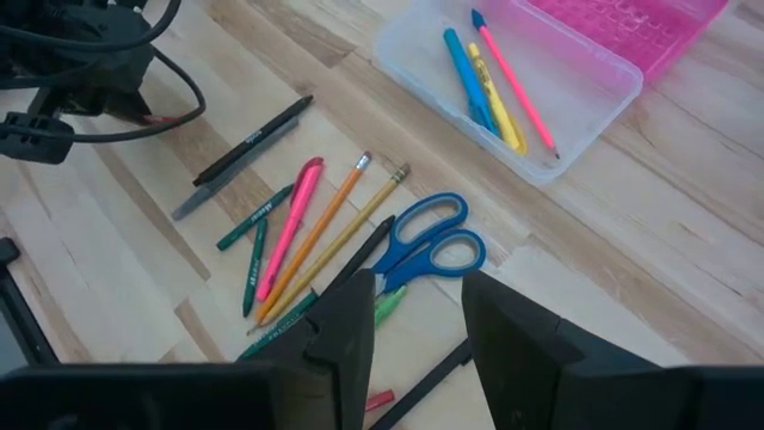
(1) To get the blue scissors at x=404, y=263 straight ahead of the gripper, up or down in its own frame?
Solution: Down.
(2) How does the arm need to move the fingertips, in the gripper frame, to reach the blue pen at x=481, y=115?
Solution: 8.0 cm right / 1.9 cm up / 26.9 cm forward.
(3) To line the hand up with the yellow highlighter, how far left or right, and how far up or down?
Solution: 10.3 cm right / 0.7 cm up.
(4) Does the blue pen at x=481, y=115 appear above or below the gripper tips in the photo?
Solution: Above.
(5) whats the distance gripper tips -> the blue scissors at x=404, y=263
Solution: 21.2 cm.
